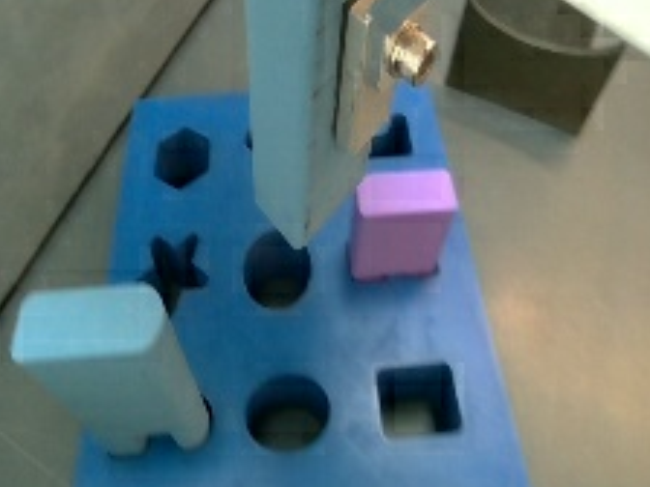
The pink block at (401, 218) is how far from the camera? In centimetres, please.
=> The camera is 24.2 centimetres from the pink block at (401, 218).
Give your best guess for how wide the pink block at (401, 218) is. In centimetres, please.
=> About 5.1 centimetres, judging by the image.
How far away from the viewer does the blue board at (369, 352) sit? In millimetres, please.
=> Maybe 256 millimetres.
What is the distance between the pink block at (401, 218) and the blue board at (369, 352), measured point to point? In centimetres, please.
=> They're about 6.1 centimetres apart.
